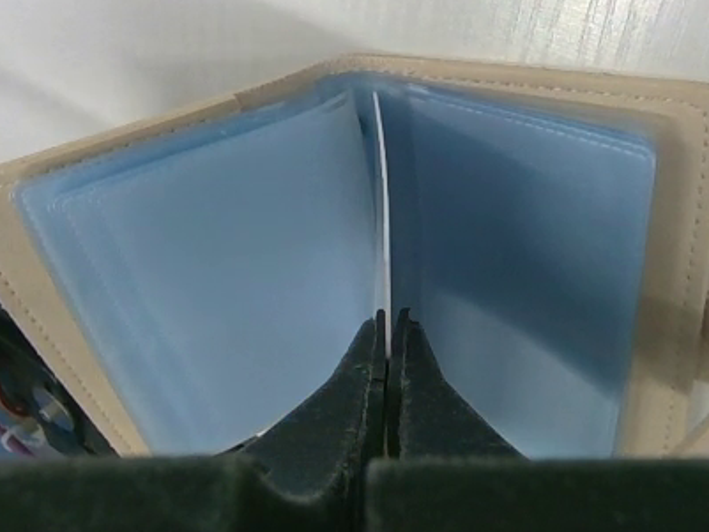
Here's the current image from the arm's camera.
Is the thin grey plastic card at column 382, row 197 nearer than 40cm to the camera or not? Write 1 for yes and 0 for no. 1
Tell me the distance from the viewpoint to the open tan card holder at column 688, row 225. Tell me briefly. It's roughly 11.9cm from the lens.
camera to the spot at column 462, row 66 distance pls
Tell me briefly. 13.2cm from the camera.
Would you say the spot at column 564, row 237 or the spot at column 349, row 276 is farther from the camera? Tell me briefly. My answer is the spot at column 349, row 276.
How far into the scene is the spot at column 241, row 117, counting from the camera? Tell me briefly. It's roughly 14.4cm from the lens.
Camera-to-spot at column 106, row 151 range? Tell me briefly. I'd say 14.2cm.
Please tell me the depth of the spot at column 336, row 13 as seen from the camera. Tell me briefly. Close to 14.4cm.
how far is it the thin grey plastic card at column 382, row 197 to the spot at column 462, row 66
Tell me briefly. Estimated: 3.6cm.
